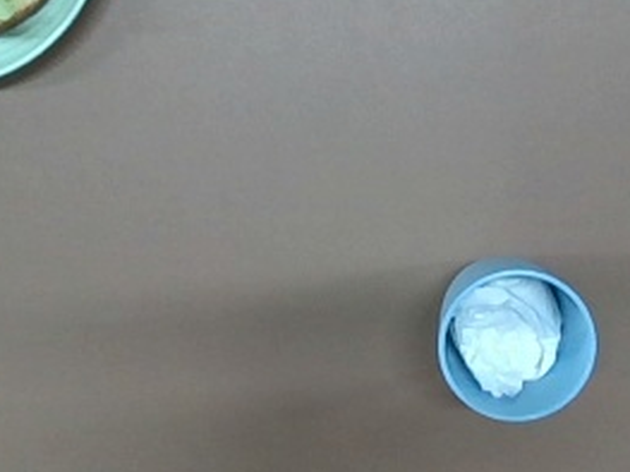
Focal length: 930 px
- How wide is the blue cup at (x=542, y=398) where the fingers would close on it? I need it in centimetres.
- 8.9 cm
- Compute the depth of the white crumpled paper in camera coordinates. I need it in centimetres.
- 50.4 cm
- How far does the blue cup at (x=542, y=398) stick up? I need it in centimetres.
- 9.6 cm
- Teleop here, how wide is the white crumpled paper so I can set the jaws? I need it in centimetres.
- 5.8 cm
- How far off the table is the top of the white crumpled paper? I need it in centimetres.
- 7.3 cm
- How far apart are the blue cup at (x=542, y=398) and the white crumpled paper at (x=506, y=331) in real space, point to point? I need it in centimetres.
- 4.0 cm
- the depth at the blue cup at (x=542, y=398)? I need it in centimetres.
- 49.0 cm
